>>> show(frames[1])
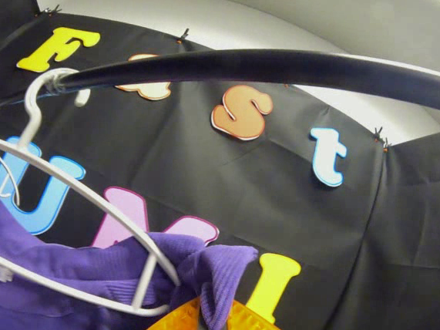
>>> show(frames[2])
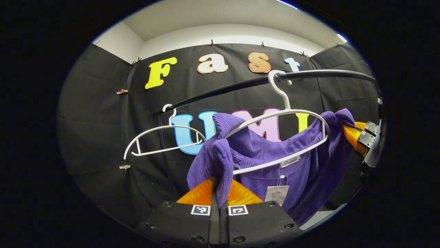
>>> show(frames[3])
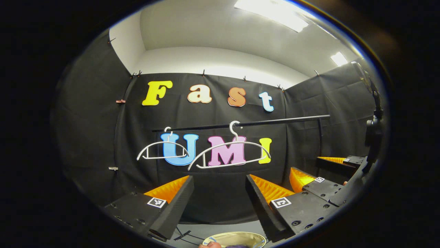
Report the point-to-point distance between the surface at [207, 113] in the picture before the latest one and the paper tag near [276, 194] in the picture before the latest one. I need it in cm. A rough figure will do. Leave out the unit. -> 65
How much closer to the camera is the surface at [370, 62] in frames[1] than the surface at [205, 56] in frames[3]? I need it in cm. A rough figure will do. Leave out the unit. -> 168
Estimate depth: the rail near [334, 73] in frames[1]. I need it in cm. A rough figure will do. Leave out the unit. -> 8
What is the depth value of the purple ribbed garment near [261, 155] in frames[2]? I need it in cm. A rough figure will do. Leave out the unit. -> 19
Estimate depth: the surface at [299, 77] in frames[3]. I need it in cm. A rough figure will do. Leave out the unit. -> 225
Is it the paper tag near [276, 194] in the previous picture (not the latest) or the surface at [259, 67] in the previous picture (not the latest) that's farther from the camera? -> surface at [259, 67] in the previous picture (not the latest)
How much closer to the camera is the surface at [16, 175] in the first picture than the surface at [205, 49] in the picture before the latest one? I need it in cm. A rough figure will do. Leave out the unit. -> 25
